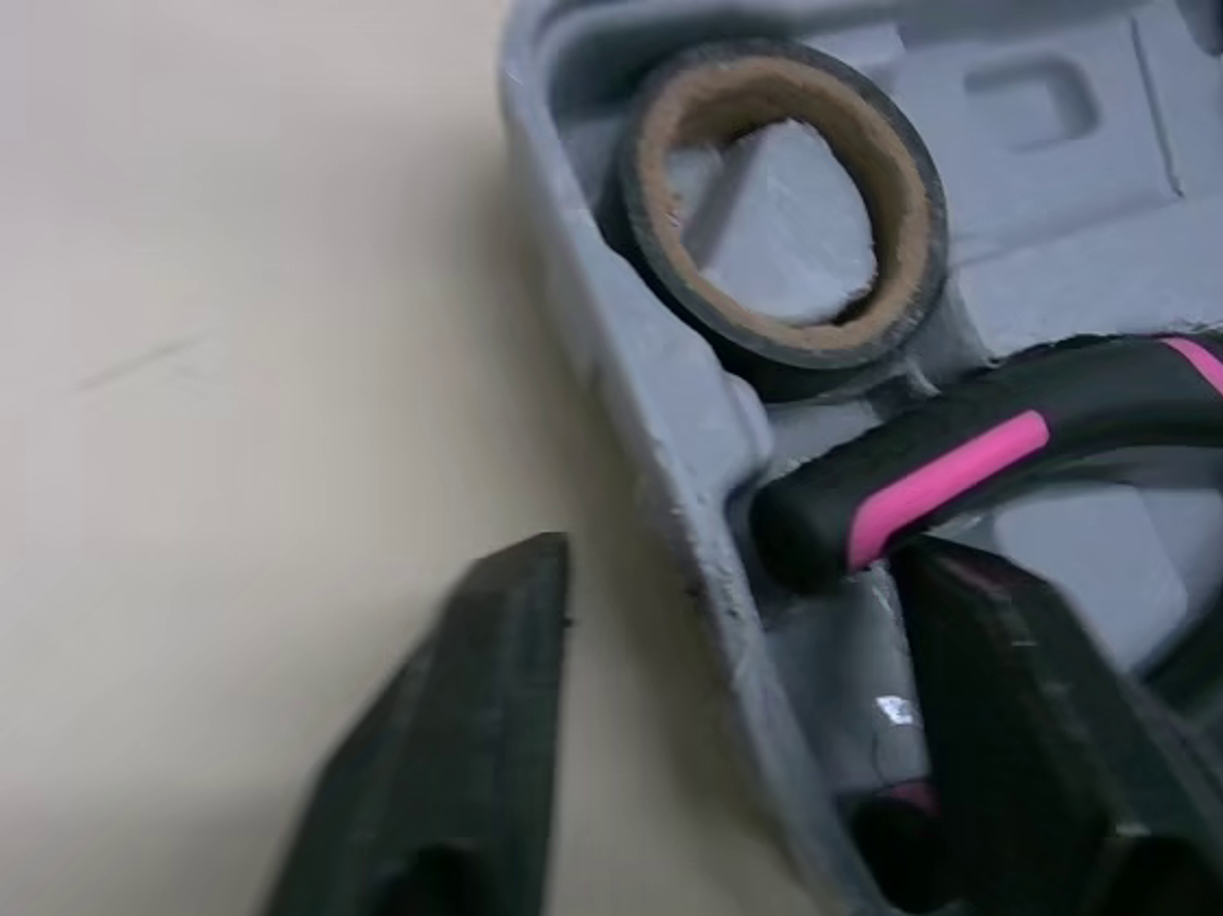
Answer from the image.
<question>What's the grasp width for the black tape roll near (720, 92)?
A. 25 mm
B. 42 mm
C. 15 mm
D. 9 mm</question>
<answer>B</answer>
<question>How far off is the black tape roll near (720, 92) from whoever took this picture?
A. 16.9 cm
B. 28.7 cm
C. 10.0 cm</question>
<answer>C</answer>
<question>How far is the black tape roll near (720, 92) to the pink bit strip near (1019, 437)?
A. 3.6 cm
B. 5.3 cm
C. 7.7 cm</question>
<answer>B</answer>
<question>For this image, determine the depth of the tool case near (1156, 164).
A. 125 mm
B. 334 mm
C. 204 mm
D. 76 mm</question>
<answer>A</answer>
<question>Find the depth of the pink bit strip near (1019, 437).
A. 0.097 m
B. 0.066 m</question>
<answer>A</answer>
